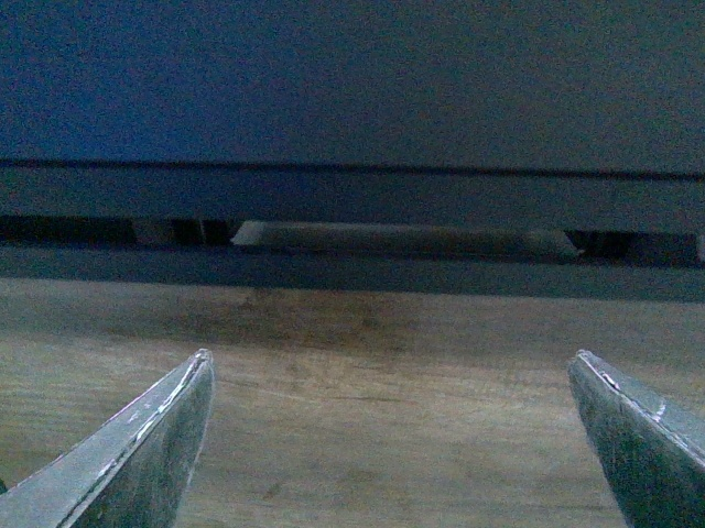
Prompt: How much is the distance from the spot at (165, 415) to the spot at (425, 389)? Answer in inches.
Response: 12 in

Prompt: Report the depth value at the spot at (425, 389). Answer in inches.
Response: 14 in

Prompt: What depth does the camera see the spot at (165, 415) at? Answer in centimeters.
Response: 8 cm

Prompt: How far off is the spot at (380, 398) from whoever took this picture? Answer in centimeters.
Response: 37 cm

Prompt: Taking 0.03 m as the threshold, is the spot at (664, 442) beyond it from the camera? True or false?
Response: True

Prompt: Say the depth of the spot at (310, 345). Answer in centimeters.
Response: 36 cm

